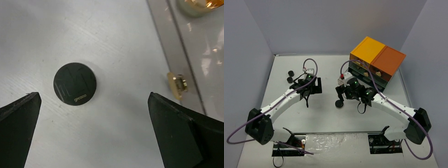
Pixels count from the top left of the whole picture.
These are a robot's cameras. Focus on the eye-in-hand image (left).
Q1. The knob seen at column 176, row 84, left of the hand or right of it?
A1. right

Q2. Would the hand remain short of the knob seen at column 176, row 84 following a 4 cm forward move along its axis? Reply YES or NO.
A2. YES

